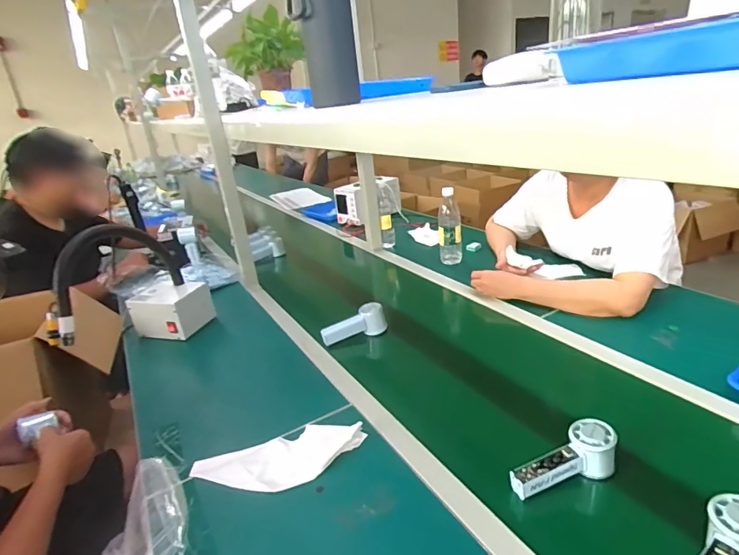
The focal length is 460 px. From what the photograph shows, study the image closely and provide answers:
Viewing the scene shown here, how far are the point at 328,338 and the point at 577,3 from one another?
748mm

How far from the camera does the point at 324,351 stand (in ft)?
3.20

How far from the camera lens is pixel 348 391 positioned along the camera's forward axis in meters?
0.87

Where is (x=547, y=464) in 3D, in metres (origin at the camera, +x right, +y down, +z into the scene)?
(0.237, 0.249, 0.618)

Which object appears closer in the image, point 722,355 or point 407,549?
point 407,549

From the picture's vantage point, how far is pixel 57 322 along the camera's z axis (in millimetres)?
902

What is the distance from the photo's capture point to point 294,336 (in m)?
1.10

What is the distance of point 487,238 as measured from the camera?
148.6cm

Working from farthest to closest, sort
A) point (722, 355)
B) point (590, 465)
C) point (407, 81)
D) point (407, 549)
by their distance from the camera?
point (407, 81) → point (722, 355) → point (590, 465) → point (407, 549)

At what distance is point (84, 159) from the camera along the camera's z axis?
180.2cm

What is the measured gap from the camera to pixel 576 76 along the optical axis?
448 mm

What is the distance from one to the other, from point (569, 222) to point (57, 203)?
1.72 m

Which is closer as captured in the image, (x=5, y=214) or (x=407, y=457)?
(x=407, y=457)

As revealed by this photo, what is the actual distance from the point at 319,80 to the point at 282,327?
60.6 cm

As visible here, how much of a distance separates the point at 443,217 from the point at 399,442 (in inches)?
31.41

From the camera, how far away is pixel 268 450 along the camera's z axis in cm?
73.6

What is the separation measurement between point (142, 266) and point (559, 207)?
131.3cm

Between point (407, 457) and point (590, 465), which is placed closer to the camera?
point (590, 465)

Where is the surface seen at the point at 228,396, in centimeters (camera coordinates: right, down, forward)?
(-28.4, 23.9, 93.6)

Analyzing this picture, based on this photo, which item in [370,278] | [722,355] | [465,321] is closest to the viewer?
[722,355]

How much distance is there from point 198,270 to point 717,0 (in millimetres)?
1390

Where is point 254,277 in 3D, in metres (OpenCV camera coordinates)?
(-0.359, 0.001, 1.441)

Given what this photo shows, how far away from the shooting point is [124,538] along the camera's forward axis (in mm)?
754
